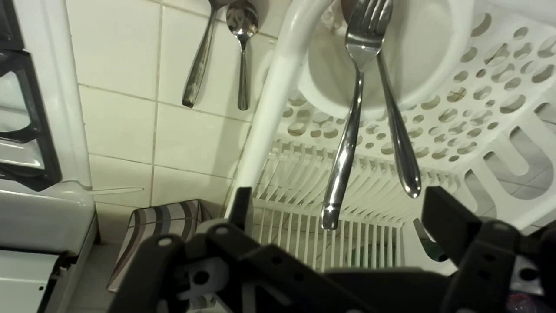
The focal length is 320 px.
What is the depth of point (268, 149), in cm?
25.9
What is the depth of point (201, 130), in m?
0.40
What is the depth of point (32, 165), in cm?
46.9
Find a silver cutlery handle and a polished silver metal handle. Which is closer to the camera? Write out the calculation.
Silver cutlery handle: pixel (404, 155), depth ≈ 23.4 cm
Polished silver metal handle: pixel (244, 92), depth ≈ 35.9 cm
Comparison: 23.4 < 35.9
Answer: silver cutlery handle
